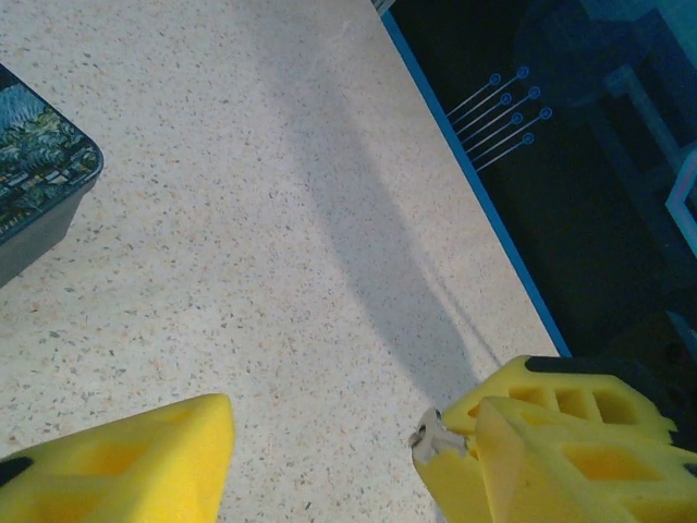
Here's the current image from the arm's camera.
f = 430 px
Q: Work out how far the point at x=549, y=101 is from the camera's viewpoint. [cm]
A: around 63.1 cm
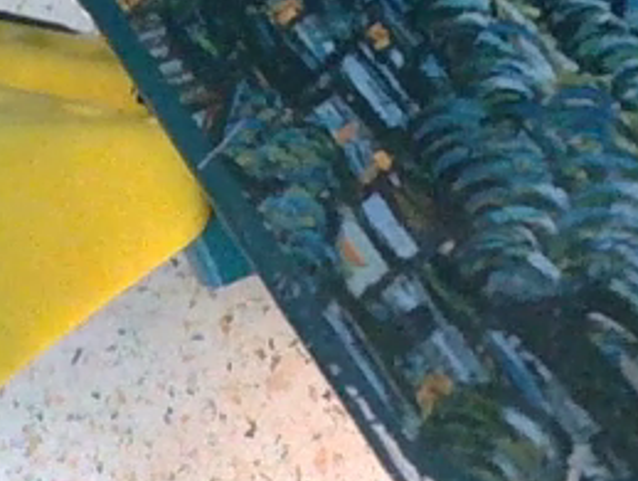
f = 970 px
Q: Work out how far the point at x=131, y=151 is from the camera's viewpoint. [cm]
A: around 12.3 cm
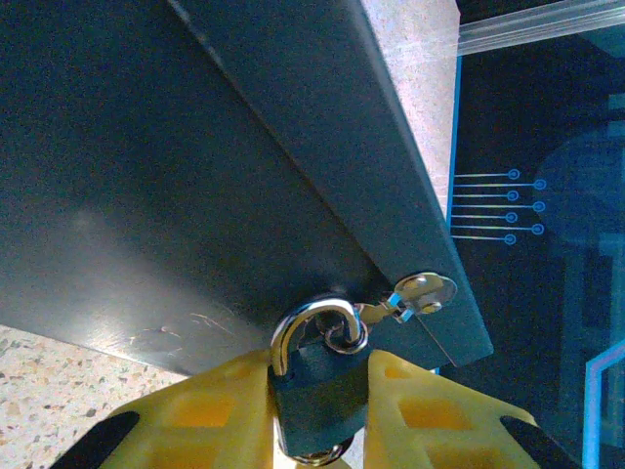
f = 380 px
Q: Work out how far the point at x=404, y=235 is from the camera's viewpoint. [cm]
A: around 6.8 cm
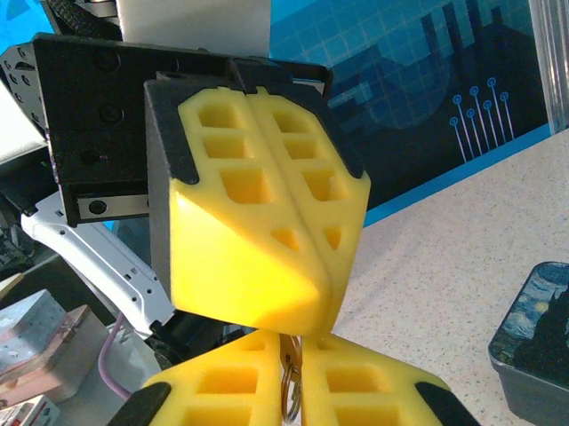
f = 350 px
Q: Work out how far the point at x=240, y=313 is from the camera's viewpoint. [cm]
A: around 7.5 cm
